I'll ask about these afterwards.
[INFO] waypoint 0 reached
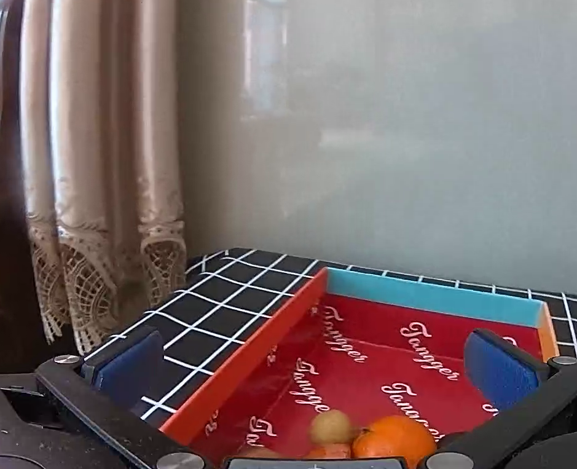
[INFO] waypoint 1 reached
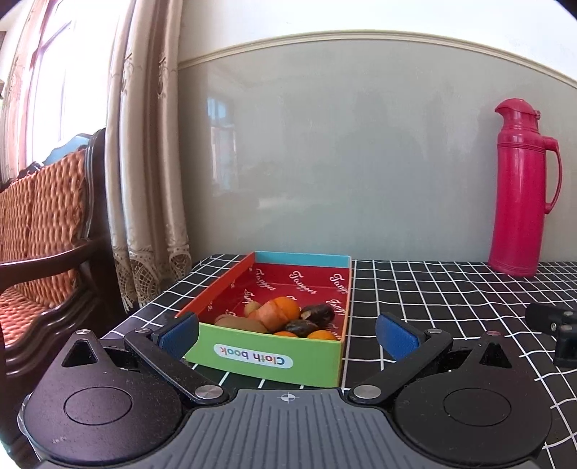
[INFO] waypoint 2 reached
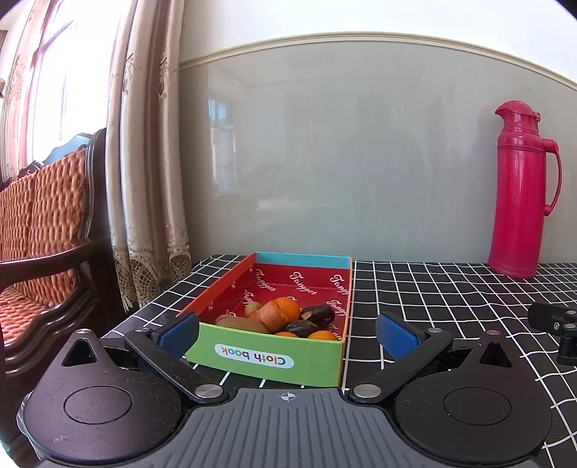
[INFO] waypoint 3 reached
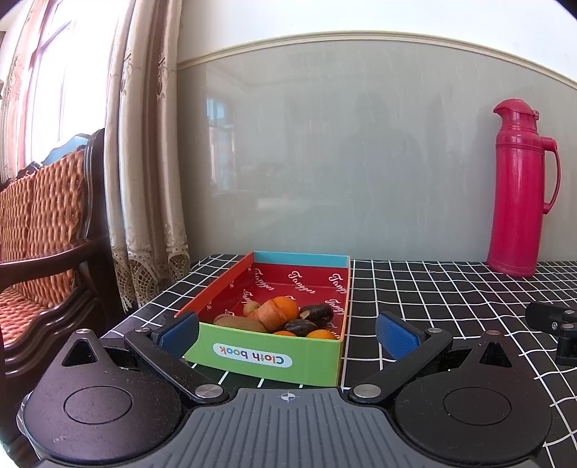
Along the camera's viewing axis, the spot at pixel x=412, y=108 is 507 mm out.
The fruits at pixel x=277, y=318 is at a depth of 281 mm.
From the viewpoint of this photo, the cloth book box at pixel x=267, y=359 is 232 mm away.
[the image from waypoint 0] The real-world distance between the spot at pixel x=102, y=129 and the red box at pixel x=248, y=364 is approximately 384 mm.
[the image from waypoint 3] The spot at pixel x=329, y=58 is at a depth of 517 mm.
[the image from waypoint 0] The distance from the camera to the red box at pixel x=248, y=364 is 244 mm.
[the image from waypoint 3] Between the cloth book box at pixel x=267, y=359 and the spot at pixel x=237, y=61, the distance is 680 mm.
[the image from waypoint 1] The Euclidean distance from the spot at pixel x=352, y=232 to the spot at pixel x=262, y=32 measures 566 mm.
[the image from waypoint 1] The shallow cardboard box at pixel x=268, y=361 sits 232 mm from the camera.
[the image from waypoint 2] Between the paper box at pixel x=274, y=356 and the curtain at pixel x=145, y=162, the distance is 565 mm.
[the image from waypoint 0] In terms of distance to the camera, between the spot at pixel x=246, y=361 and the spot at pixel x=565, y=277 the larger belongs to the spot at pixel x=565, y=277.
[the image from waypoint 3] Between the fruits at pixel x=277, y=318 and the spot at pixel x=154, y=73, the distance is 669 mm.
